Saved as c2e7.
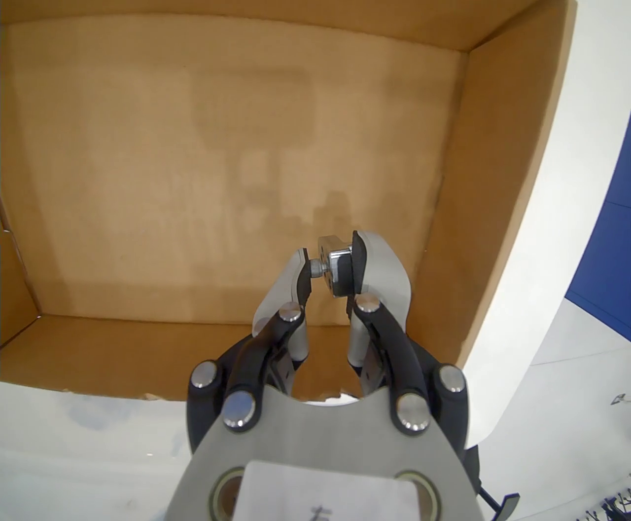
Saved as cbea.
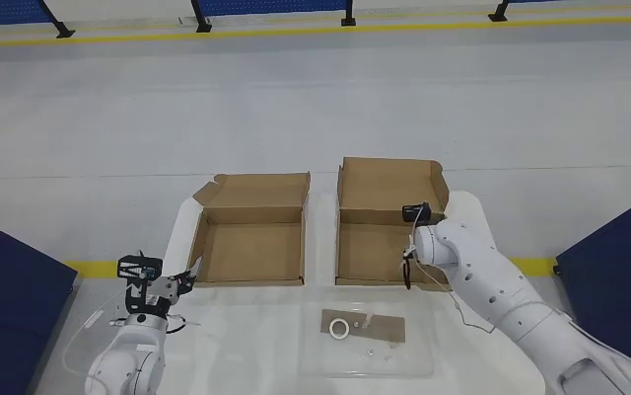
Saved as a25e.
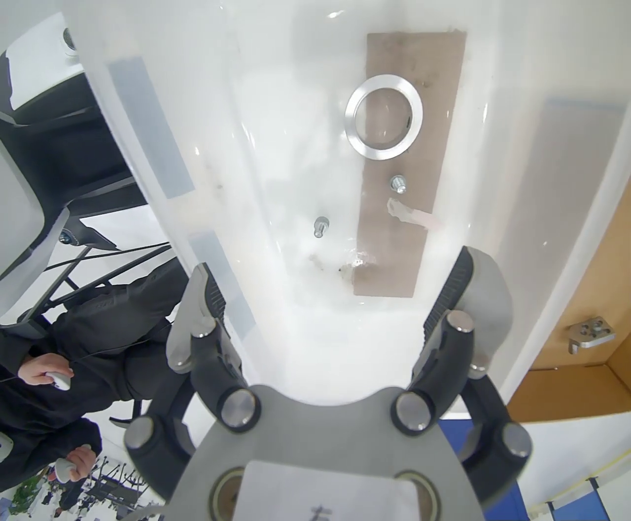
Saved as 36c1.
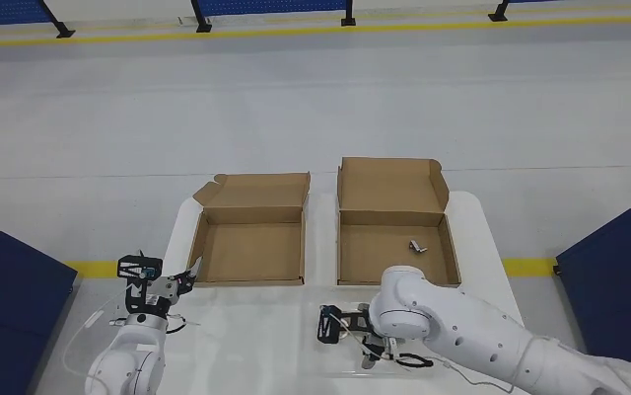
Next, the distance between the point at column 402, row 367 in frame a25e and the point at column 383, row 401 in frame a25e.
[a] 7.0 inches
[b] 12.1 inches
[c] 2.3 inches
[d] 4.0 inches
b
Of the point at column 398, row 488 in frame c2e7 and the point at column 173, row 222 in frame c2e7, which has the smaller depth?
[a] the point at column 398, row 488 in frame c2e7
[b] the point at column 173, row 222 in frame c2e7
a
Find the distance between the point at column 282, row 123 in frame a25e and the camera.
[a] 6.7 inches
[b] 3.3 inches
a
